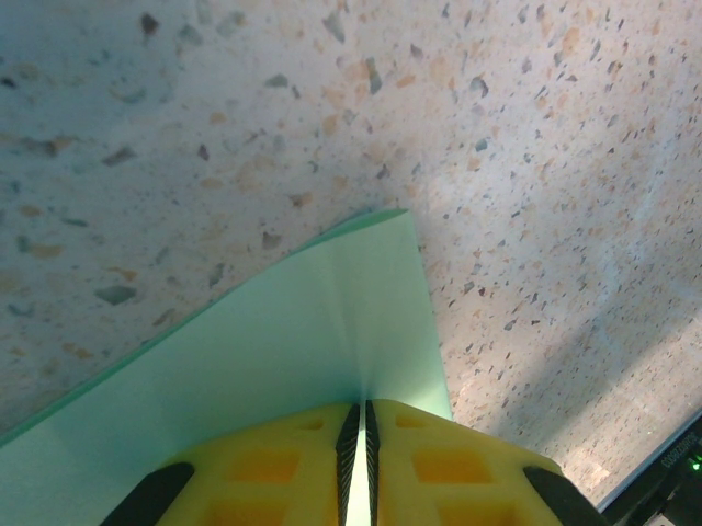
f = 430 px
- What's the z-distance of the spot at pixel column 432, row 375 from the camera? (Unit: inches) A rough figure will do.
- It's about 4 inches away.
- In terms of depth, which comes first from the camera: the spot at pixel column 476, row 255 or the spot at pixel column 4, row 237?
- the spot at pixel column 4, row 237
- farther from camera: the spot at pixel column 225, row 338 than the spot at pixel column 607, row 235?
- No
